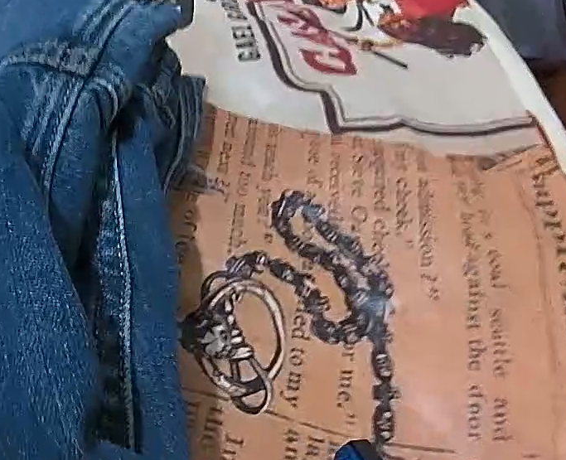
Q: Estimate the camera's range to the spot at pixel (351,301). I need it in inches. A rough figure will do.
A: It's about 8 in away.
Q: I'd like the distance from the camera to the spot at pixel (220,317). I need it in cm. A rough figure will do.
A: Roughly 20 cm from the viewpoint.
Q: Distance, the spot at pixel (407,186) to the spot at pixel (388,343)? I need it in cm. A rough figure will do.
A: About 9 cm.
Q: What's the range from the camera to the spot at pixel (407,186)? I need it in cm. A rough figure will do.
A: Its depth is about 25 cm.
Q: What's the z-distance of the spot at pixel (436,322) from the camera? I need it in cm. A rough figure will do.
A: Approximately 21 cm.
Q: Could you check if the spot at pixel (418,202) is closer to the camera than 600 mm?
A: Yes.
